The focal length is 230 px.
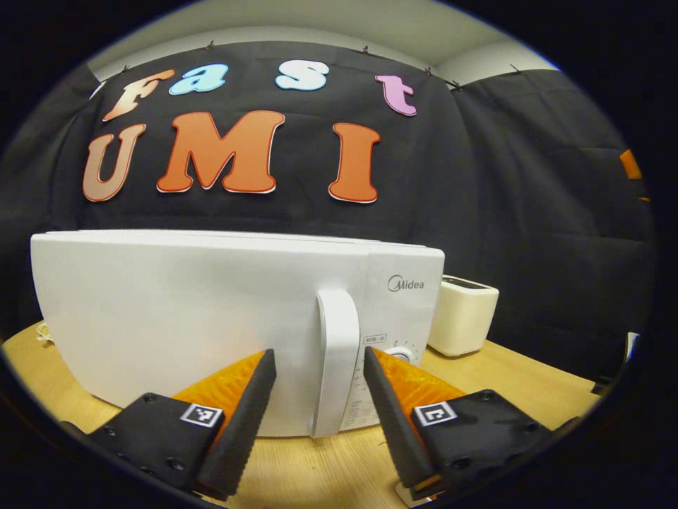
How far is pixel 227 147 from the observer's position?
0.525 m

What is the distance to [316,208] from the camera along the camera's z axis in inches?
24.69

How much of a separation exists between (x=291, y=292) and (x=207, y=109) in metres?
0.769

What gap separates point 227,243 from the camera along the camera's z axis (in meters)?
0.107

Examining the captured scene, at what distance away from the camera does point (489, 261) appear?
75.4 cm

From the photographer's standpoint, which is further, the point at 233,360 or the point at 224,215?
the point at 224,215

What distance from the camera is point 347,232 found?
65.9cm

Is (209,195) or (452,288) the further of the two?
(209,195)

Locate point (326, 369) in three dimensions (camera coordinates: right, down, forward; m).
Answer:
(-0.005, 0.068, 0.104)

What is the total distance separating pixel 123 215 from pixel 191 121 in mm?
405

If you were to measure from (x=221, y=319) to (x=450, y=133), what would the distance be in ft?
3.492

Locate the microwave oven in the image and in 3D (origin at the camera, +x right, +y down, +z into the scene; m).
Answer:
[230, 325], at (-0.059, 0.045, 0.109)

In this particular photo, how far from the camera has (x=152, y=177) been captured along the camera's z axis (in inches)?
18.59

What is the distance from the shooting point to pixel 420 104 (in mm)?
727

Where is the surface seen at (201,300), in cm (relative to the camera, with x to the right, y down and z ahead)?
(-7.4, 2.8, 10.4)

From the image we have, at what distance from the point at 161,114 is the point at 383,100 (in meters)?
0.814

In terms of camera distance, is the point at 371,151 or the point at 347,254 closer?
the point at 347,254

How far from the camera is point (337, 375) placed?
0.349 ft
